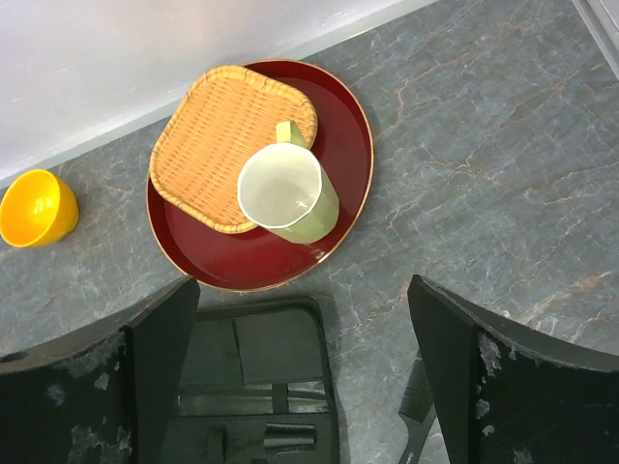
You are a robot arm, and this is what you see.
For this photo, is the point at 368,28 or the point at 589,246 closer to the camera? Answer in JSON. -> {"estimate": "point at 589,246"}
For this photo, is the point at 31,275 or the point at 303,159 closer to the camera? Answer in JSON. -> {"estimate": "point at 303,159"}
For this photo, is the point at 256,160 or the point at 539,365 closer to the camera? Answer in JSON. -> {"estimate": "point at 539,365"}
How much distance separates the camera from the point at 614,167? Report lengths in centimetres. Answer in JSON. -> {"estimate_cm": 37.0}
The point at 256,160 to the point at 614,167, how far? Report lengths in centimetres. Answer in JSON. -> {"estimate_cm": 35.1}
